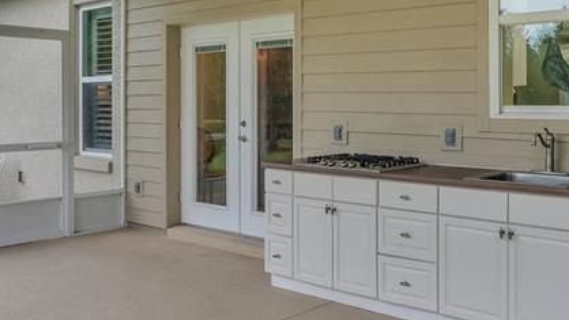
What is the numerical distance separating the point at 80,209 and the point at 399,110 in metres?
3.77

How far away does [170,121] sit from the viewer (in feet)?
21.5

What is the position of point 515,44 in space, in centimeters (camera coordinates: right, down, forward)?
(145, -73, 375)

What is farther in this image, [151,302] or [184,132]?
[184,132]

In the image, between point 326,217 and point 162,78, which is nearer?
point 326,217

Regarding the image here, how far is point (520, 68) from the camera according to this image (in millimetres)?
3740

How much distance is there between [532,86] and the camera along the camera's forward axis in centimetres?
368

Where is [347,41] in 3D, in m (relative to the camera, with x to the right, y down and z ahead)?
(0.50, -0.90, 4.74)

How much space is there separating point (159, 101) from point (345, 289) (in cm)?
324

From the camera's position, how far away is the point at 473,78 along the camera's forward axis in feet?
12.8

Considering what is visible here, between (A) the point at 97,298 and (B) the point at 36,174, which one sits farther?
(B) the point at 36,174

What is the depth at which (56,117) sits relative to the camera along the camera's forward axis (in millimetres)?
6632

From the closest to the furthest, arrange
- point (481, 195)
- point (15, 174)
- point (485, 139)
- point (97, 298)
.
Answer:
point (481, 195) → point (485, 139) → point (97, 298) → point (15, 174)

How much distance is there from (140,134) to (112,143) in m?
0.44

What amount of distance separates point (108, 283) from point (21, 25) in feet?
9.49

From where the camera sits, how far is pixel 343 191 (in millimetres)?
4048

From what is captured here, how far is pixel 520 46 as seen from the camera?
3722mm

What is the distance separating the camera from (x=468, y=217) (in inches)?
132

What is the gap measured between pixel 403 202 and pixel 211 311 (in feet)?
4.63

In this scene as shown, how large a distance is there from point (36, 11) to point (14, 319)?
342 cm

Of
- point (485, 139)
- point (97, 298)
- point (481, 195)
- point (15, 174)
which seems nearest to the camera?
point (481, 195)

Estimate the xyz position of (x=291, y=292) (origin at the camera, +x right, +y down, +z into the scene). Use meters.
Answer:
(0.08, 0.90, 4.48)

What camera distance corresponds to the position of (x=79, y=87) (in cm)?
697
